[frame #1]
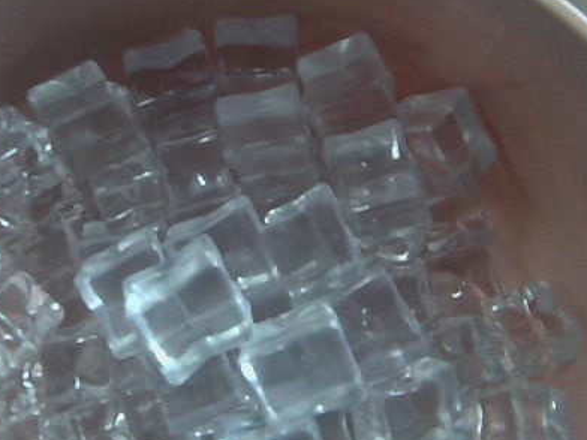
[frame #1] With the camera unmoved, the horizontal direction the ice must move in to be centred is right.
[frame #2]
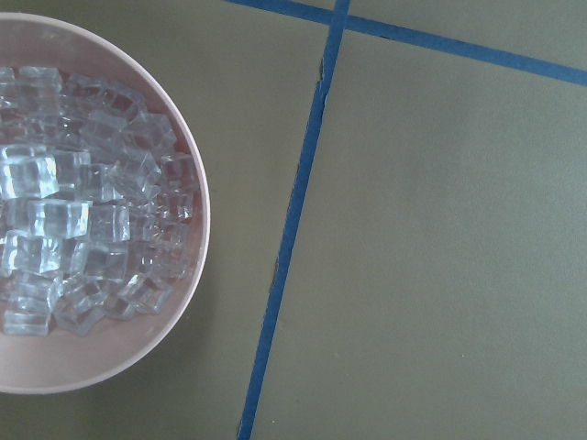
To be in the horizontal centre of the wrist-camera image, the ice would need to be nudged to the right.
